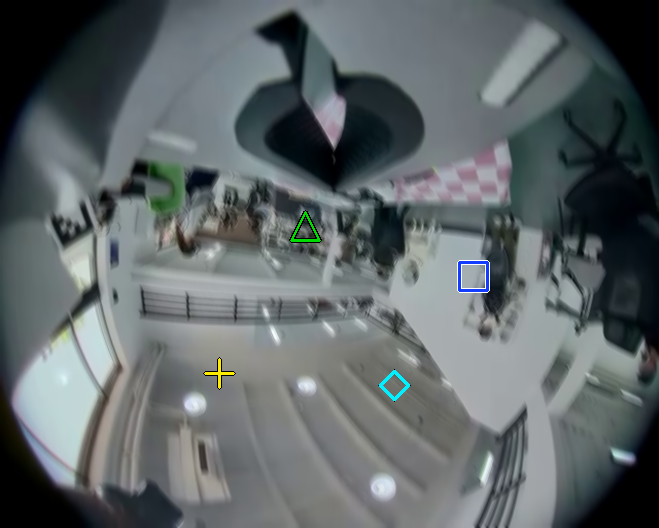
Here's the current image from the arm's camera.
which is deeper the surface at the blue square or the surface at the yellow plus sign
surface at the yellow plus sign
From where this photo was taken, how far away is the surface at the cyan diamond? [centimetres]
464
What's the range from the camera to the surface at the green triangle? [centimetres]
428
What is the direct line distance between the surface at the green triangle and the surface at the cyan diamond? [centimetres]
631
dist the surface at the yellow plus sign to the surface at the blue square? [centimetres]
688
